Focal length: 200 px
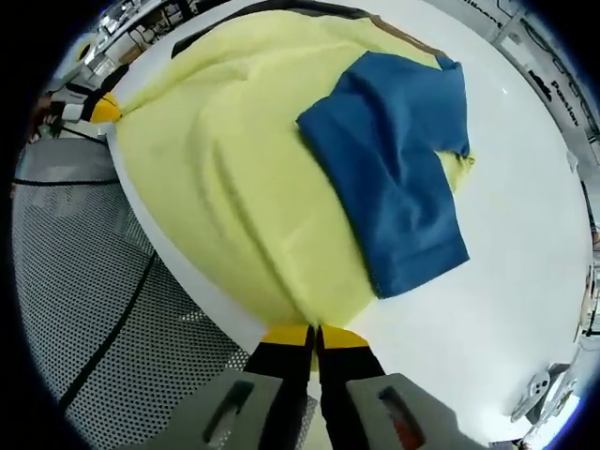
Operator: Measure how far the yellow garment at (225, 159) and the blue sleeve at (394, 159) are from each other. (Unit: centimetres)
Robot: 12 centimetres.
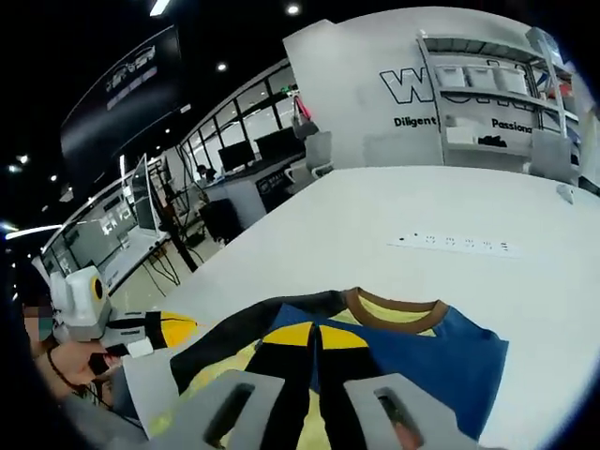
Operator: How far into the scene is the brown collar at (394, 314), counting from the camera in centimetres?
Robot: 23 centimetres.
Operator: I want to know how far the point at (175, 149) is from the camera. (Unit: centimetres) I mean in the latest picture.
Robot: 437 centimetres.
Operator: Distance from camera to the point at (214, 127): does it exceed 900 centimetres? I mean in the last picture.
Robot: No.
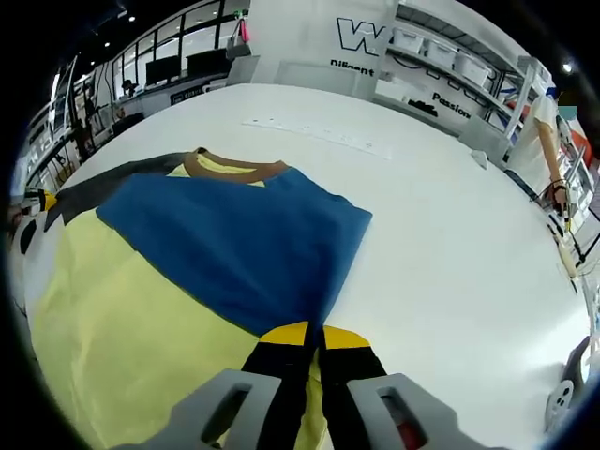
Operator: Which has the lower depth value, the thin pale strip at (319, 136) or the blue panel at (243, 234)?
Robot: The blue panel.
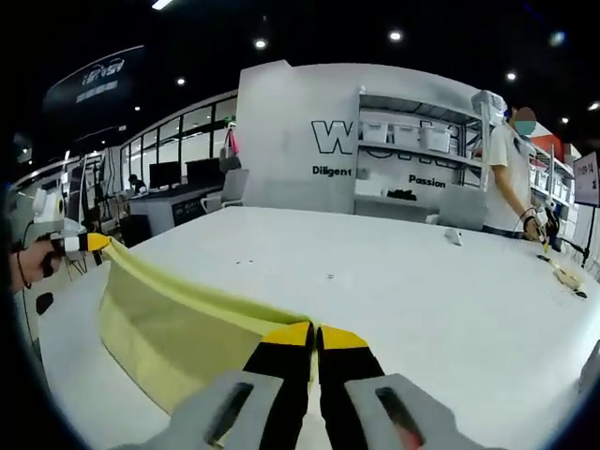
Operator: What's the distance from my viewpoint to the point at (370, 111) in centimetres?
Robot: 210 centimetres.
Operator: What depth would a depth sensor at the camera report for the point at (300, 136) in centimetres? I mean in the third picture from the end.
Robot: 229 centimetres.
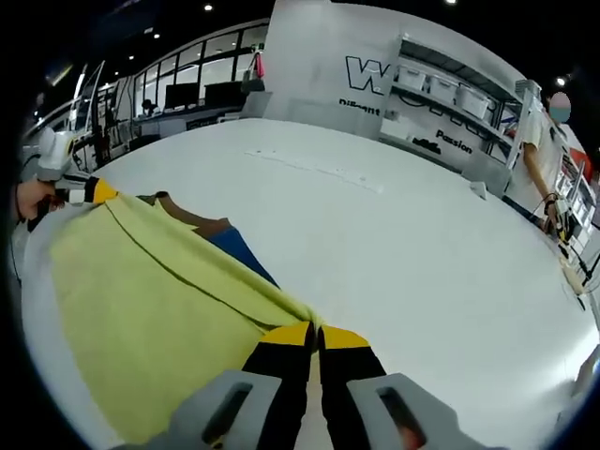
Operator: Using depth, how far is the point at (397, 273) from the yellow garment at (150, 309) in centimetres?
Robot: 21 centimetres.
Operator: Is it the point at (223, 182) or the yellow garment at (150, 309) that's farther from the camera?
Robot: The point at (223, 182).
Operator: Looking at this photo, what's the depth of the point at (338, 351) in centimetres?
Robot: 8 centimetres.
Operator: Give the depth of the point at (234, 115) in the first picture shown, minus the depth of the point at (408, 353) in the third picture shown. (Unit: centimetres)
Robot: 2 centimetres.
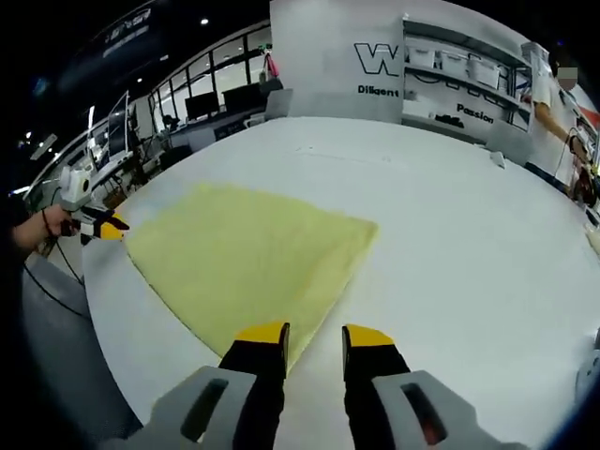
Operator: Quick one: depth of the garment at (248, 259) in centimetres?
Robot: 21 centimetres.
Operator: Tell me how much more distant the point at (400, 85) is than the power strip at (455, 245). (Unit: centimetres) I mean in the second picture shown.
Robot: 137 centimetres.
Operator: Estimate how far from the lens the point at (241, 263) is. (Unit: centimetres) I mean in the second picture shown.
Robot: 47 centimetres.
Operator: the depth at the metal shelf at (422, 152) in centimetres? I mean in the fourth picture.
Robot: 159 centimetres.
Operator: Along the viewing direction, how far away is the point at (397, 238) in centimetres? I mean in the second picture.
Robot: 38 centimetres.
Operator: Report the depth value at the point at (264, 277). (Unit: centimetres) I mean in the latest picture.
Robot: 19 centimetres.
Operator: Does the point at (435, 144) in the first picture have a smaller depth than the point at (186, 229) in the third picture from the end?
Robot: Yes.
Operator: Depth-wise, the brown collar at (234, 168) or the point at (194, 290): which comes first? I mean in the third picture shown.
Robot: The point at (194, 290).
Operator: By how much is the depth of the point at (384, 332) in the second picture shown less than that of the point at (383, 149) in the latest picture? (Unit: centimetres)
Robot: 26 centimetres.
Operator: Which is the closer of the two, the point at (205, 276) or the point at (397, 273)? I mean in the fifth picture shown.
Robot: The point at (205, 276).
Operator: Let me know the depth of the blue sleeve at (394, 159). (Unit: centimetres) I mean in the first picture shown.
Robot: 12 centimetres.
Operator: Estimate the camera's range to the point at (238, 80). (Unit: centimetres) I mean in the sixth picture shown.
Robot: 278 centimetres.
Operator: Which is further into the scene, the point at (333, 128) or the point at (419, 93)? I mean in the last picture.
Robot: The point at (419, 93).
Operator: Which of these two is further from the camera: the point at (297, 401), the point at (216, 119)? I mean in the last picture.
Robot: The point at (216, 119).
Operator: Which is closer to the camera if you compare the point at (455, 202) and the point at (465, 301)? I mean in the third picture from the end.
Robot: The point at (465, 301).
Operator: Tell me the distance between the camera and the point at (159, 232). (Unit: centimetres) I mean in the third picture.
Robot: 14 centimetres.
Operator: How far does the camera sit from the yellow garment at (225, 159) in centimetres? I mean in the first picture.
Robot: 13 centimetres.
